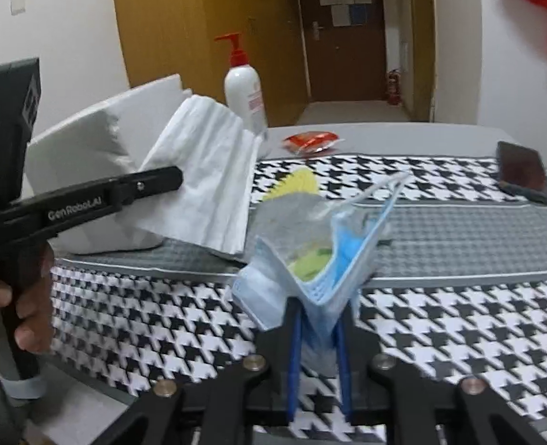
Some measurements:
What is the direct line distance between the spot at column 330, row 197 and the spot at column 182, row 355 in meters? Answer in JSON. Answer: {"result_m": 0.221}
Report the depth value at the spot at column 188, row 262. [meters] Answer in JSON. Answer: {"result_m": 0.273}
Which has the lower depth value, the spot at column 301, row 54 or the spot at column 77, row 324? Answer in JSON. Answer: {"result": "spot at column 77, row 324"}
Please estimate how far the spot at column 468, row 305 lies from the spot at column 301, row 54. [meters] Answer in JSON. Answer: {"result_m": 3.682}
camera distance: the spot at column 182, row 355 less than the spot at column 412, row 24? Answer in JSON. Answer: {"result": true}
